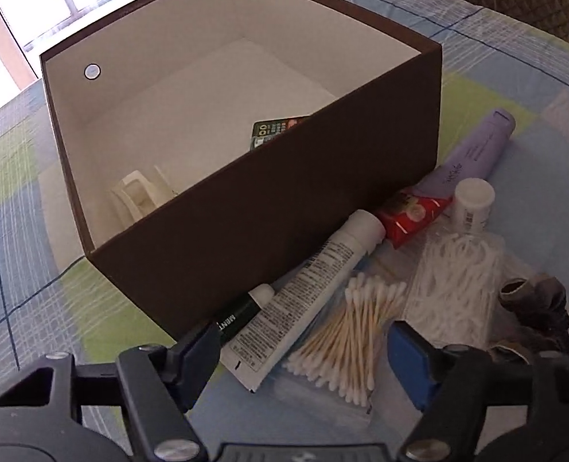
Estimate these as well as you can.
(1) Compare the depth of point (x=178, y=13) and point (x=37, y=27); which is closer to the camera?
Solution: Point (x=178, y=13)
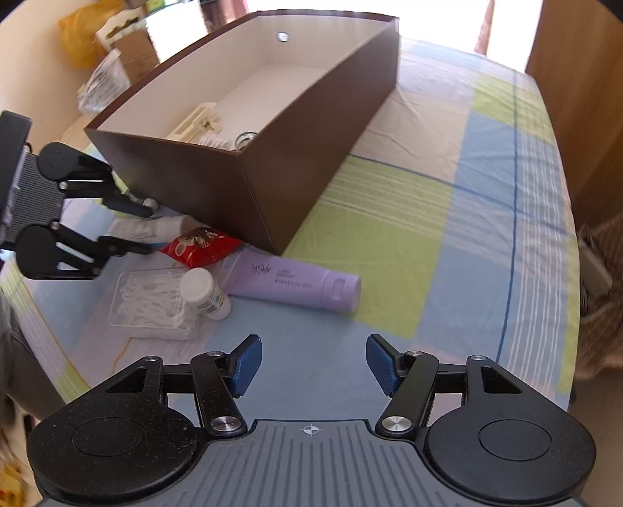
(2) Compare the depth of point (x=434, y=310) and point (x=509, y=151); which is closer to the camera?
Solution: Point (x=434, y=310)
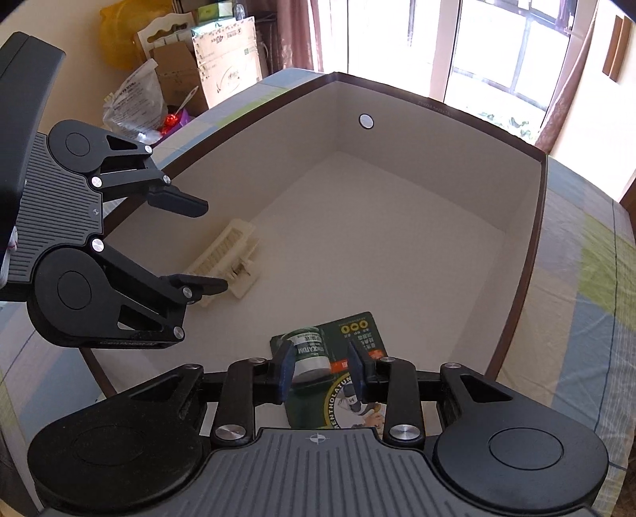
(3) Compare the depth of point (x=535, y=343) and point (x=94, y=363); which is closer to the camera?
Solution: Point (x=94, y=363)
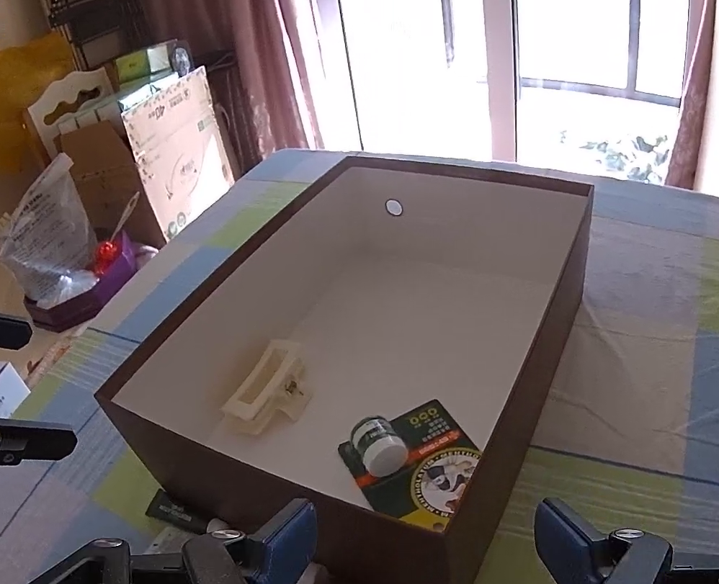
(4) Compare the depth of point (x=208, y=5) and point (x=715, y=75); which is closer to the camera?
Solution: Point (x=715, y=75)
